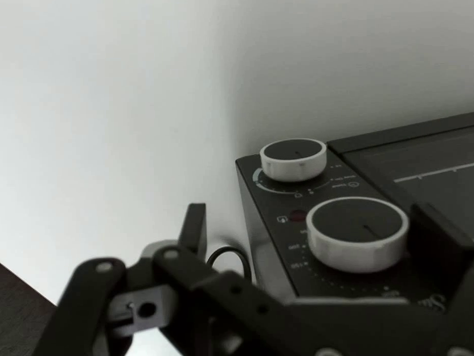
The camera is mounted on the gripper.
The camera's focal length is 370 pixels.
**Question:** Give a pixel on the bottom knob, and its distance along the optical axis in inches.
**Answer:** 293,167, 8.8 in

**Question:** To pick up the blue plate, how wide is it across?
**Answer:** blue plate not visible

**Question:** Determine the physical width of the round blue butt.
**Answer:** not in frame

